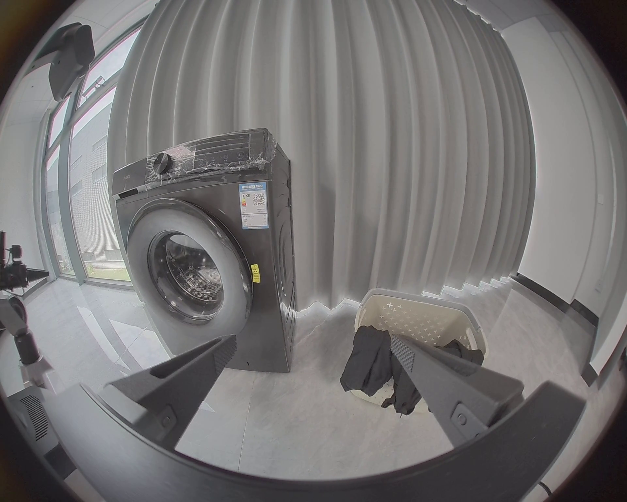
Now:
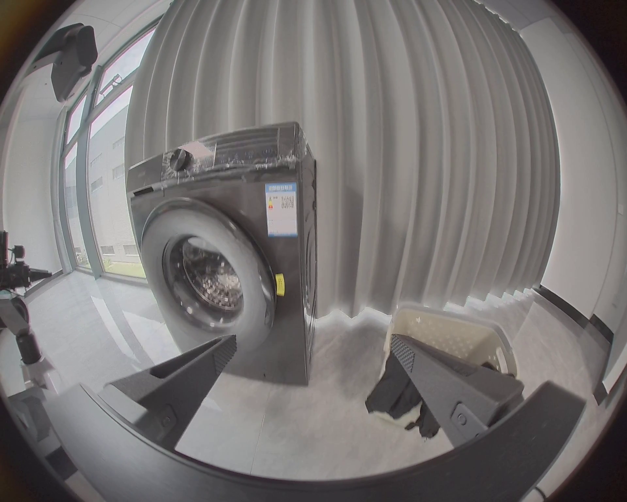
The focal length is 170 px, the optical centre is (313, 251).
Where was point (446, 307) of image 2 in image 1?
[421, 295]
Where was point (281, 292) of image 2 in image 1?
[256, 282]
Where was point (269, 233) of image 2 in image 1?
[244, 230]
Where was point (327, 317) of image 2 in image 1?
[307, 309]
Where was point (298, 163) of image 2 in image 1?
[268, 164]
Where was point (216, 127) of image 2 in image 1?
[196, 130]
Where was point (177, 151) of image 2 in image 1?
[160, 155]
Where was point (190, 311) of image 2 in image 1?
[174, 304]
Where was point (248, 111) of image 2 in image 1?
[226, 114]
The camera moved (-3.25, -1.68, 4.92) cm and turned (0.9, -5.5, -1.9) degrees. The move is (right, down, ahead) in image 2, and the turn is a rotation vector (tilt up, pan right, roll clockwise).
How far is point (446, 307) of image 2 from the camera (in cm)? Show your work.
Match in image 1: (421, 295)
Lens distortion: too large to triangulate
Depth: about 93.1 cm
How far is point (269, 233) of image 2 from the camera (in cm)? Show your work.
Match in image 1: (244, 230)
Lens distortion: small
Corrected for the turn = (244, 230) rotated by (-0.9, 5.5, 1.9) degrees = (263, 231)
Disparity in x = 263 - 269 = -6 px, too small to triangulate
Depth: about 36.4 cm
